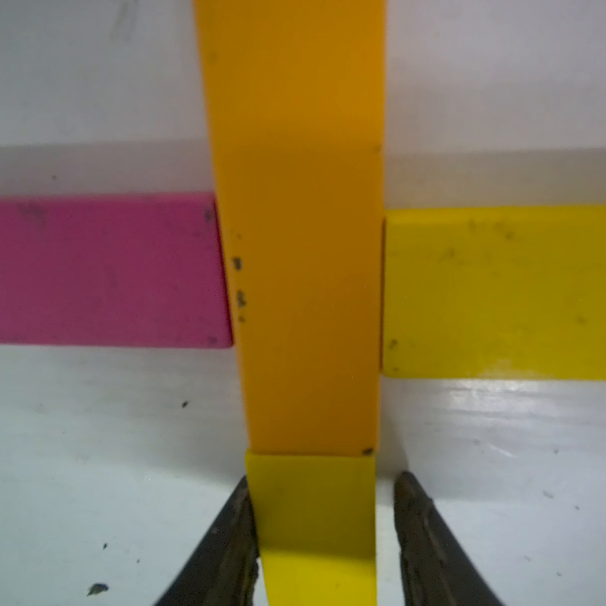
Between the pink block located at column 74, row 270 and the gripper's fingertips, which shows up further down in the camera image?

The gripper's fingertips

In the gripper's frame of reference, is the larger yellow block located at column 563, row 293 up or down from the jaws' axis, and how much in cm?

Up: 6.1 cm

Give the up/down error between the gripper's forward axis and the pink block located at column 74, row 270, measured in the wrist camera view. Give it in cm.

Up: 6.3 cm

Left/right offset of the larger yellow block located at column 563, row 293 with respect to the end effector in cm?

Right: 4.2 cm

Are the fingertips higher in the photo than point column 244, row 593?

Yes

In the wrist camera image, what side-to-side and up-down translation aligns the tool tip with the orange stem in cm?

Left: 0.6 cm, up: 7.0 cm

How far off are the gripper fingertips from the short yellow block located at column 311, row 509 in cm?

1.6 cm

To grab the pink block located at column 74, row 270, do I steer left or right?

Left

